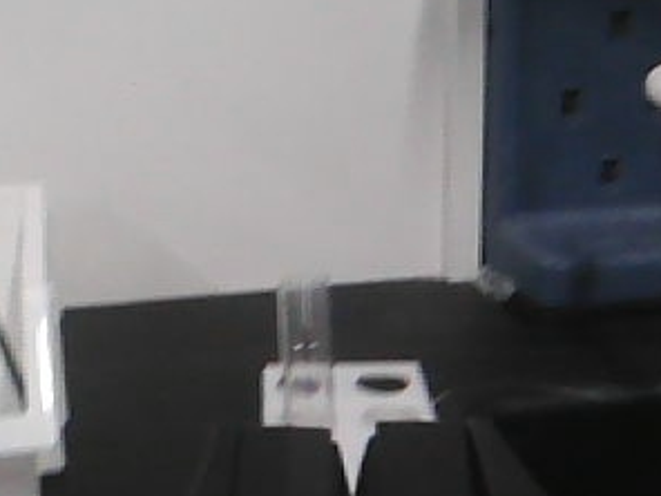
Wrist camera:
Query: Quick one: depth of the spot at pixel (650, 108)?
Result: 81.6 cm
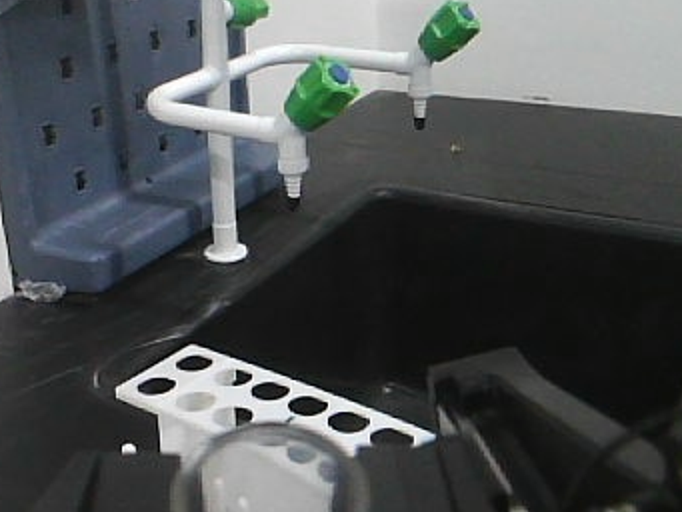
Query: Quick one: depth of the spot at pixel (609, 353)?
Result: 105.2 cm
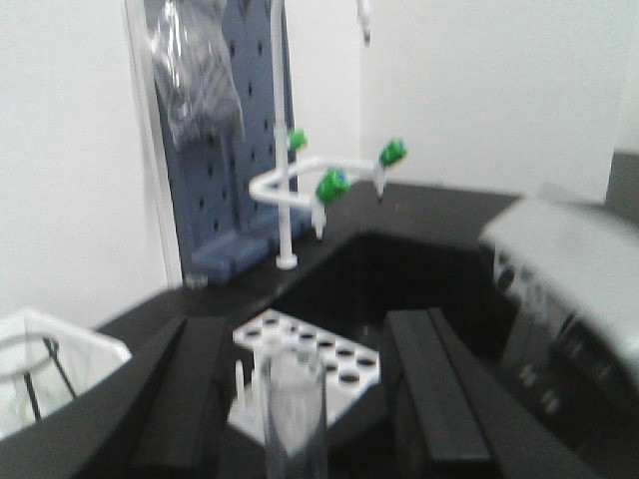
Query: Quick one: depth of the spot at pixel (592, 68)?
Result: 116.6 cm
